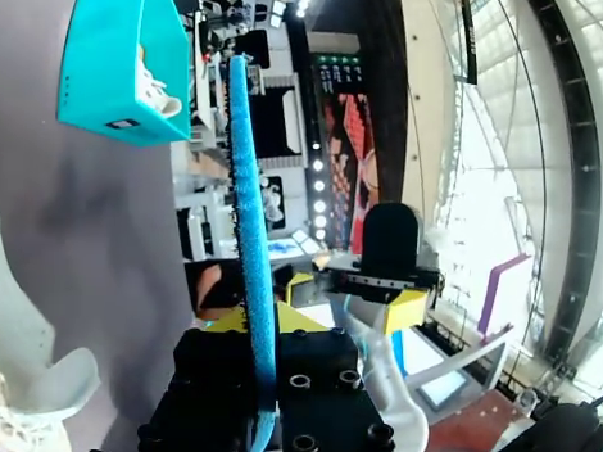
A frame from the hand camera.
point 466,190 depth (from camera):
5.0 m
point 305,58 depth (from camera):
6.0 m
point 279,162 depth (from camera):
6.5 m
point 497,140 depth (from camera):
4.2 m
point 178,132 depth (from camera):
0.5 m
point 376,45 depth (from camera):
5.7 m
